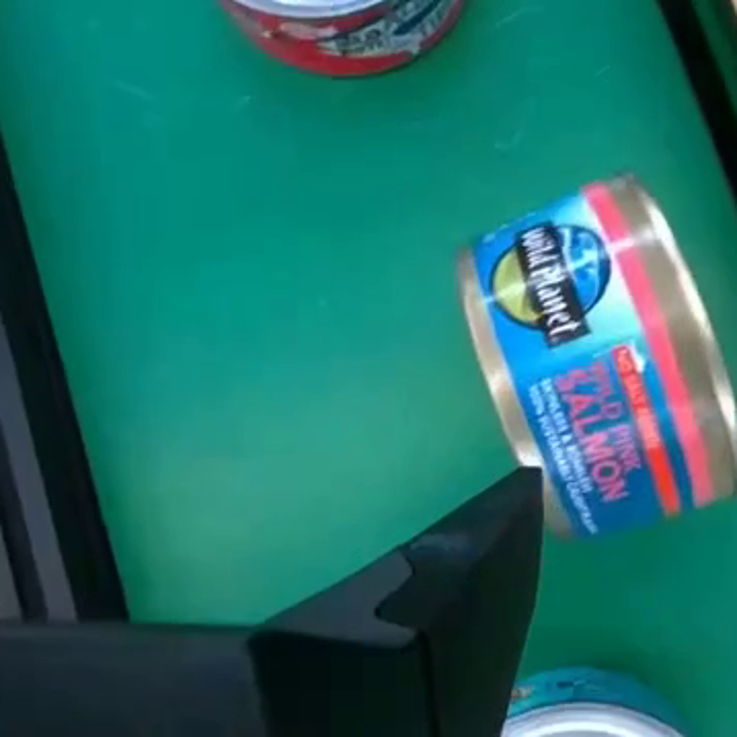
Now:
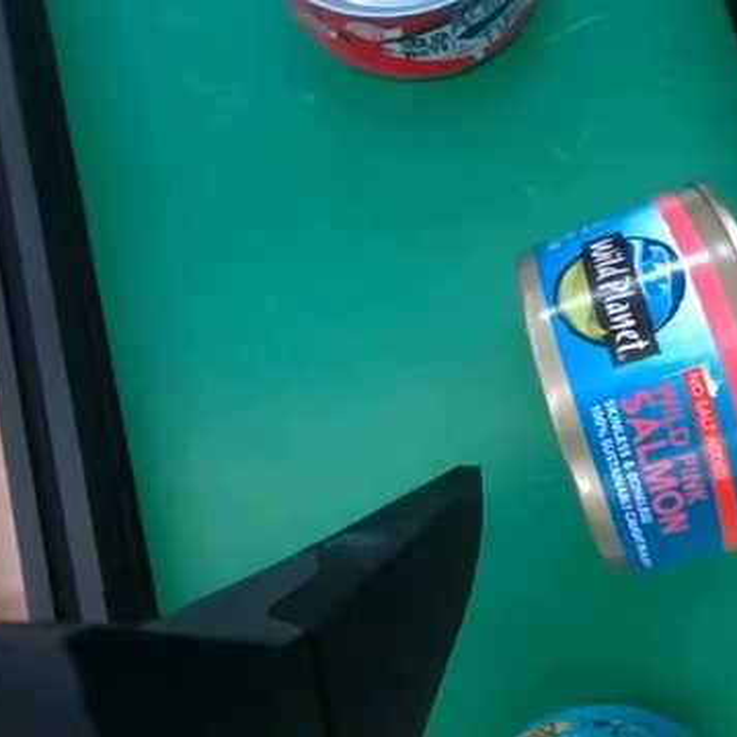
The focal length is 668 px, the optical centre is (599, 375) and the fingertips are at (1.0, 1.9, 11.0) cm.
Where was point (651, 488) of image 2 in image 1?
[589, 459]
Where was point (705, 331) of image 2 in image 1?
[631, 311]
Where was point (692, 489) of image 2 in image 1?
[628, 458]
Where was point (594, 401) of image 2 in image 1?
[531, 381]
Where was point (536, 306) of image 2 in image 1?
[474, 295]
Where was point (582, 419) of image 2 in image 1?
[520, 399]
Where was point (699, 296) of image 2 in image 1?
[624, 279]
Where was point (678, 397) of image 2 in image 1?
[609, 373]
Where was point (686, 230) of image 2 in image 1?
[612, 217]
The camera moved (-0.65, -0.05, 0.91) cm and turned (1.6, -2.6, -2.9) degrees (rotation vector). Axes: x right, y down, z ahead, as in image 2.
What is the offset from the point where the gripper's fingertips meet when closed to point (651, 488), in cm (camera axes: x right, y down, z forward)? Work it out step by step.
In image 1: (589, 459)
Lens distortion: small
With the camera's turn undone = (589, 459) rotated by (-1.6, 2.6, 2.9) degrees = (615, 478)
Shift in x = 615 - 651 = -36 px
Pixels from centre = 615 - 599 = 16 px
Depth = (focal length * move right - pixels from centre * move ahead) / shift = (668 * (-0.65) - 16 * 0.91) / (-36) = (-434.2 - 14.56) / (-36) = -448.76 / (-36) = 12.5 cm
Right of the camera = (x - centre x) * depth / focal length = (651 - 599) * 12.5 / 668 = 1.0 cm
Down from the camera = (y - centre y) * depth / focal length = (488 - 375) * 12.5 / 668 = 2.1 cm
From the fingertips = (right, down, depth) - fingertips = (1.0, 2.1, 12.5) - (1.0, 1.9, 11.0) = (0.0, 0.2, 1.5) cm
If I closed now, would that point be between the fingertips? maybe
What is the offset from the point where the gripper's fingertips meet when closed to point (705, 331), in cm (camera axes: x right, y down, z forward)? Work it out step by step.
In image 1: (631, 311)
Lens distortion: small
With the camera's turn undone = (631, 311) rotated by (-1.6, 2.6, 2.9) degrees = (664, 332)
Shift in x = 664 - 705 = -41 px
Pixels from centre = 664 - 599 = 65 px
Depth = (focal length * move right - pixels from centre * move ahead) / shift = (668 * (-0.65) - 65 * 0.91) / (-41) = (-434.2 - 59.15) / (-41) = -493.35 / (-41) = 12.0 cm
Right of the camera = (x - centre x) * depth / focal length = (705 - 599) * 12.0 / 668 = 1.9 cm
Down from the camera = (y - centre y) * depth / focal length = (331 - 375) * 12.0 / 668 = -0.8 cm
From the fingertips = (right, down, depth) - fingertips = (1.9, -0.8, 12.0) - (1.0, 1.9, 11.0) = (0.9, -2.7, 1.0) cm
If I closed now, would that point be between the fingertips? no
